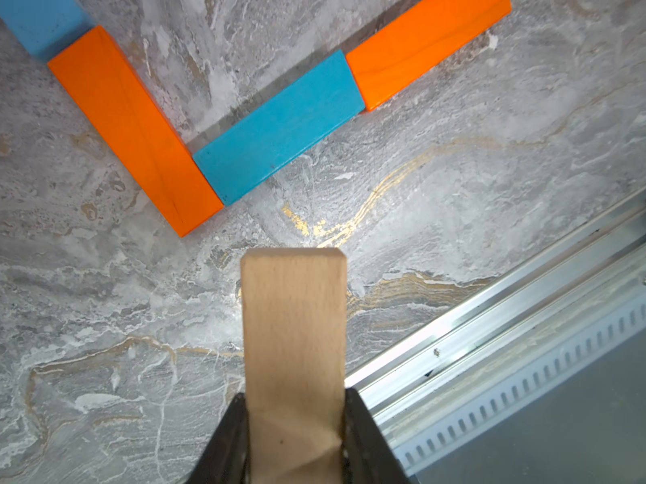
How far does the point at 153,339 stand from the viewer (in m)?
0.162

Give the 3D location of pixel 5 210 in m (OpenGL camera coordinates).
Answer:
(-0.165, 0.016, -0.123)

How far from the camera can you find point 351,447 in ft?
0.250

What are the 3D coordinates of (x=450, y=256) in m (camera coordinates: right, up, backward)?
(0.090, -0.010, -0.206)

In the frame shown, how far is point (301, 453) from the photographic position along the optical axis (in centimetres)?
7.7

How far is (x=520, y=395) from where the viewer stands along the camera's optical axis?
0.882 feet

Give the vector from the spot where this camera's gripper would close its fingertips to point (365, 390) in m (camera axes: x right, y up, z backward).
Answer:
(0.043, -0.059, -0.126)

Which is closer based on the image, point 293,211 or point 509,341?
point 293,211

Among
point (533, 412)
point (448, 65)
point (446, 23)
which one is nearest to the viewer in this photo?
point (446, 23)

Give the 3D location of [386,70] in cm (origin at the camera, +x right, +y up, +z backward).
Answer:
(3.1, 8.3, -14.5)

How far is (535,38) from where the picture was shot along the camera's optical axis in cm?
17.8

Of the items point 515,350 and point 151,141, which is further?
point 515,350

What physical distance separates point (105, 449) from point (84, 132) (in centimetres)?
19.8

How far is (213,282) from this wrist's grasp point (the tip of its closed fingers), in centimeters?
9.5

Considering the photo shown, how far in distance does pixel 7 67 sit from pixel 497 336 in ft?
1.146

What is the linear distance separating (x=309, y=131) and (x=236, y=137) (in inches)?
1.48

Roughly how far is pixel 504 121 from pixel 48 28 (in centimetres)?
24.4

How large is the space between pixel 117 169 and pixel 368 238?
151 millimetres

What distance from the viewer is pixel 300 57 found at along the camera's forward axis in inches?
5.71

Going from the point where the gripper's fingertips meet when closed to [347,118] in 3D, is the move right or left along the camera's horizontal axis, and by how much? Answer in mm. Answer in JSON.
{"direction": "right", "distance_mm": 22}

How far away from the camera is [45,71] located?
0.378ft

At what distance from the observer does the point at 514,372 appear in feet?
0.845

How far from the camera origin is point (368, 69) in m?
0.143

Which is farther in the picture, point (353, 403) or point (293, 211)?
point (293, 211)

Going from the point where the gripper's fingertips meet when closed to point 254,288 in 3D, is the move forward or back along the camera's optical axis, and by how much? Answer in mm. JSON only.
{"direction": "back", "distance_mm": 18}

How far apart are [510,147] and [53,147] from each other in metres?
0.268

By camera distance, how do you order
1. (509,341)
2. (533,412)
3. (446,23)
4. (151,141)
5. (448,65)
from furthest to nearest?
(533,412) → (509,341) → (448,65) → (446,23) → (151,141)
